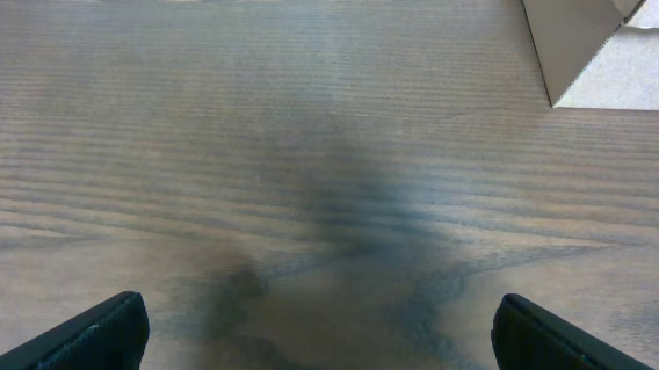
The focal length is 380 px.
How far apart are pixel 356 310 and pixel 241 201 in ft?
0.261

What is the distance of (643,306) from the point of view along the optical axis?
0.172m

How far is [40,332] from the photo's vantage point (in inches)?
6.55

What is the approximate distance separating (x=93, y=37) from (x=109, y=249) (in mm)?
160

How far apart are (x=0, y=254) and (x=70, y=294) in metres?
0.046

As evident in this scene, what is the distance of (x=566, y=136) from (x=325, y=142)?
13.6 cm

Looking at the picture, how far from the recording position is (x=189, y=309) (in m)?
0.172

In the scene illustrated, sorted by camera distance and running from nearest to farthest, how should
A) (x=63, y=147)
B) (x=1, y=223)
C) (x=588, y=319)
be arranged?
(x=588, y=319) → (x=1, y=223) → (x=63, y=147)

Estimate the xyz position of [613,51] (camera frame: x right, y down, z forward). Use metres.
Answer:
(0.135, -0.064, 0.182)

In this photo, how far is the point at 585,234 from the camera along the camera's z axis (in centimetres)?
18.7

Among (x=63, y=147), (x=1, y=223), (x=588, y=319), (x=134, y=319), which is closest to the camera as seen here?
(x=134, y=319)

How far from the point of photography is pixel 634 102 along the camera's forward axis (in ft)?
0.708

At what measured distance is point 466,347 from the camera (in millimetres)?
165

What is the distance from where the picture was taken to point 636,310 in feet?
0.563

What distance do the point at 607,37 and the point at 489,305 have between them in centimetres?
13.5

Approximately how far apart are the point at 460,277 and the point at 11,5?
0.358m

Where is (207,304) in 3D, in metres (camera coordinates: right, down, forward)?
(-0.057, 0.055, 0.173)

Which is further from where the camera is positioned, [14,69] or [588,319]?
[14,69]

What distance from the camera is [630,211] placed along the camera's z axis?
7.61 inches

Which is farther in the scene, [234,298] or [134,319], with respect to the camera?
[234,298]

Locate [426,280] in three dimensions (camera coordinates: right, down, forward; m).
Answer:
(0.045, 0.044, 0.178)

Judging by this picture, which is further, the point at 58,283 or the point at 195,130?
the point at 195,130

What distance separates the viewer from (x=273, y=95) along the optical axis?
22.7 centimetres
